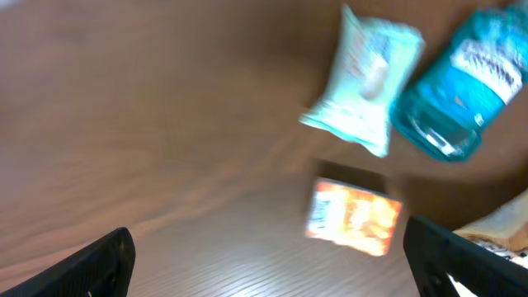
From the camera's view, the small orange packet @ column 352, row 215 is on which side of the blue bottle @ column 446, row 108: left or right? left
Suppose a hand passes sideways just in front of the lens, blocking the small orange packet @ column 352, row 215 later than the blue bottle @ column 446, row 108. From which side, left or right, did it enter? right
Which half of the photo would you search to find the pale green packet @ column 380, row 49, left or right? right
